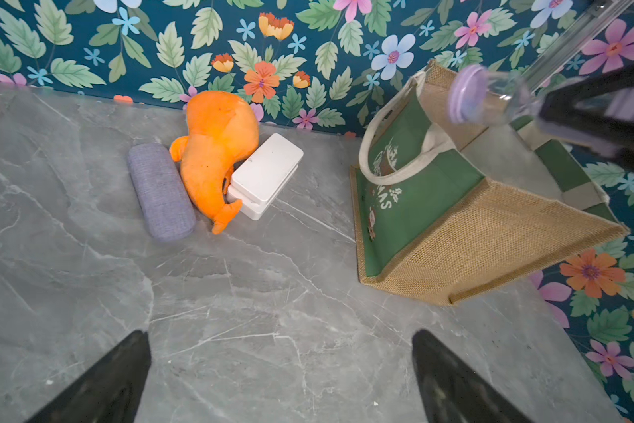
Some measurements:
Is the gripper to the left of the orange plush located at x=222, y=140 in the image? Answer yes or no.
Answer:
No.
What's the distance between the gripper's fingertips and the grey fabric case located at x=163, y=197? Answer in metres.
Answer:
Approximately 0.314 metres.
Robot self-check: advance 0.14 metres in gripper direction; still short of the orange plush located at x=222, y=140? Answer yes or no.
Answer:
Yes.
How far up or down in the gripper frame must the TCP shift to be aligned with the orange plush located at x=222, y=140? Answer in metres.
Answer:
Down 0.033 metres.
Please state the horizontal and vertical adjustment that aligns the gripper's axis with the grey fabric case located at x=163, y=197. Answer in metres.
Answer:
Left 0.163 metres; down 0.082 metres.
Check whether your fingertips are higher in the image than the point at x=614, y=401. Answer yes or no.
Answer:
Yes.
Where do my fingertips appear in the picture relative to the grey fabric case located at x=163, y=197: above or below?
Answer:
Below.
